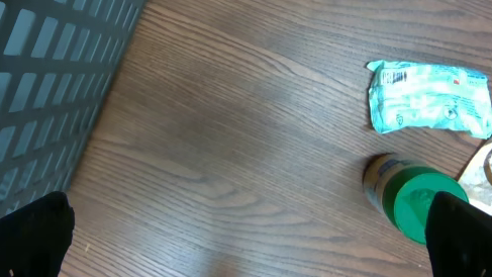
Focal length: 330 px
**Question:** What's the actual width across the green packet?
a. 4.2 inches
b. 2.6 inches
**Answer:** b. 2.6 inches

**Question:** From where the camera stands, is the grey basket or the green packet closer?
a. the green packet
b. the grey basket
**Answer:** b. the grey basket

